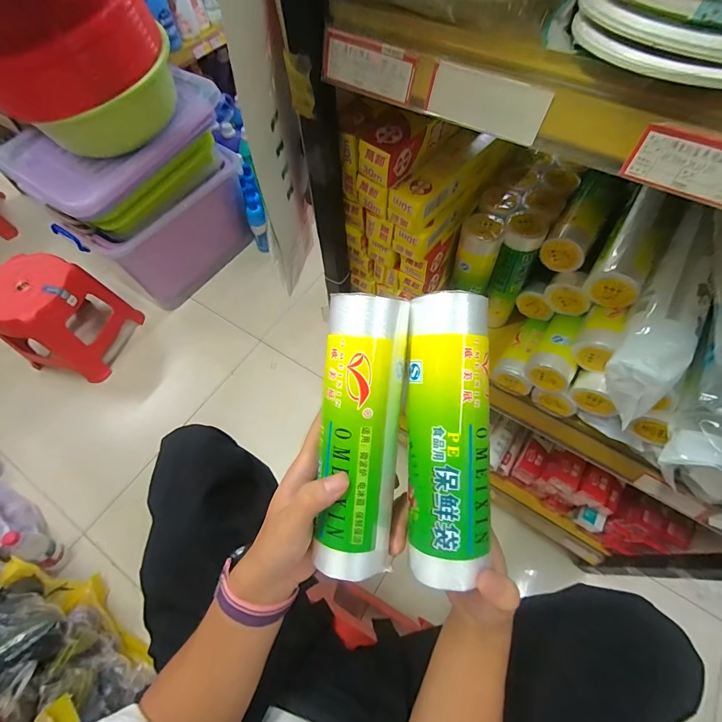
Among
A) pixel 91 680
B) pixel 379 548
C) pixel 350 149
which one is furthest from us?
pixel 91 680

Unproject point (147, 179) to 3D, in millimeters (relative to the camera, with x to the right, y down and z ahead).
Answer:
(-675, -574, 1153)

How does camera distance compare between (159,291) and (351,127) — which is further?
(159,291)

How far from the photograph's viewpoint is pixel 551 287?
20.91 inches

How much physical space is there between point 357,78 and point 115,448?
1.45 m

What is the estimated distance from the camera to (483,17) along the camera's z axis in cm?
27.4

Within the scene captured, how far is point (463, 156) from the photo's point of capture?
18.11 inches

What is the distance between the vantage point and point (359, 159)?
0.43 metres

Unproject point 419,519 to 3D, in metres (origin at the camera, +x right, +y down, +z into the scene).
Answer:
(0.041, 0.111, 0.256)

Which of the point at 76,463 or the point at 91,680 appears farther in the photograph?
the point at 76,463

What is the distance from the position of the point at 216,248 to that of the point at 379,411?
4.766 ft

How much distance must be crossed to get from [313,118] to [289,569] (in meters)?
0.42

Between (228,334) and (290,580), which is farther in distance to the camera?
(228,334)

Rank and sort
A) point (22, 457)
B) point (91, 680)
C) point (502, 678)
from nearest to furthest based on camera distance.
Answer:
point (502, 678), point (91, 680), point (22, 457)

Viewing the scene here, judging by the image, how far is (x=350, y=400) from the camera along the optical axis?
250mm

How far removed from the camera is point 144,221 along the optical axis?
1229mm

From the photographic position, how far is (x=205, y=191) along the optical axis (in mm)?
1309

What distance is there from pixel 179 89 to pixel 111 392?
3.585 feet

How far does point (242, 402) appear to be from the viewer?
1.34 m

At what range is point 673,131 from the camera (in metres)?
0.24

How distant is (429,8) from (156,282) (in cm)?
141.1

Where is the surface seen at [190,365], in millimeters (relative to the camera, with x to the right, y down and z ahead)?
(-675, 17, 1440)

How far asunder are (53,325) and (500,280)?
1.35m
